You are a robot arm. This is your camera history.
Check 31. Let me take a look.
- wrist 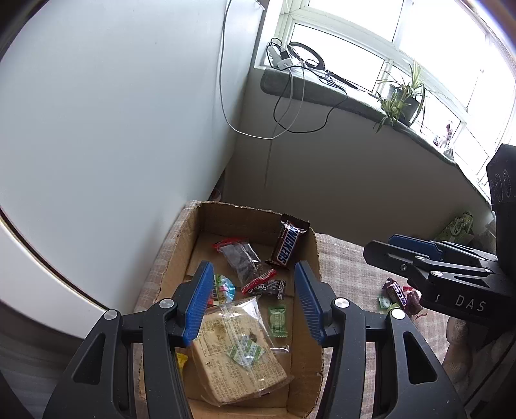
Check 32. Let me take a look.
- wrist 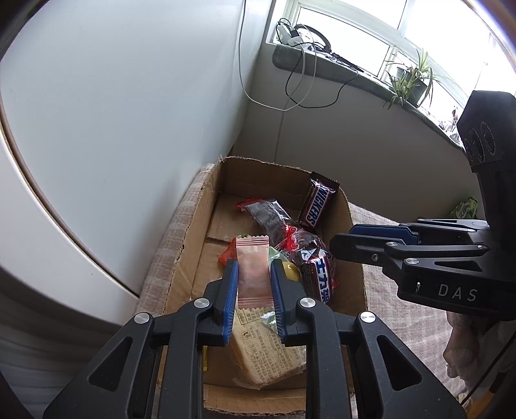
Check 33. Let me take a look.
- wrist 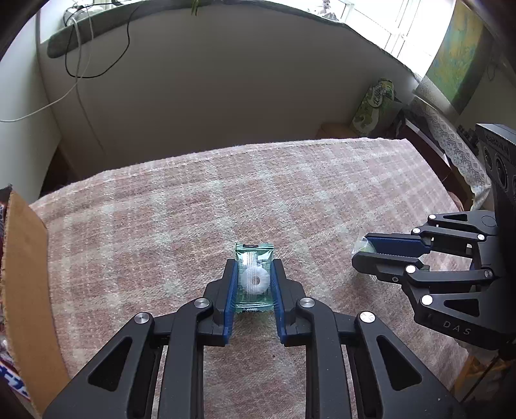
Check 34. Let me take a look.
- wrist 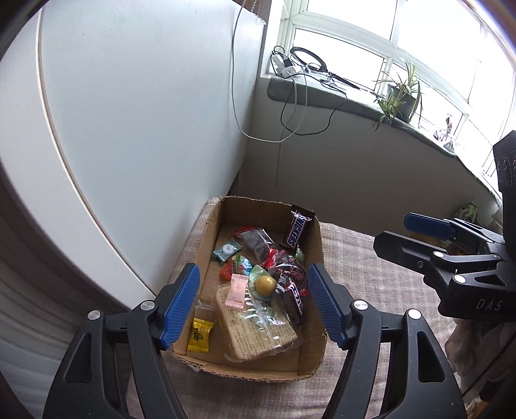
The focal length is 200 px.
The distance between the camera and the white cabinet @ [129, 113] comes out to 13 centimeters.
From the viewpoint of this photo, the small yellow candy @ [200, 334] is 22 centimeters away.
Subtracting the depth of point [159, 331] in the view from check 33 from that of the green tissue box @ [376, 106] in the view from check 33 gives 56 centimeters.
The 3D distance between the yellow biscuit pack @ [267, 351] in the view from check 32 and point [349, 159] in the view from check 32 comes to 68 centimeters.
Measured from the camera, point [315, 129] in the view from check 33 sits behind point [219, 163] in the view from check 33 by 56 centimeters.
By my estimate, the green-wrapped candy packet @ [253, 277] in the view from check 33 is 12 centimeters from the camera.
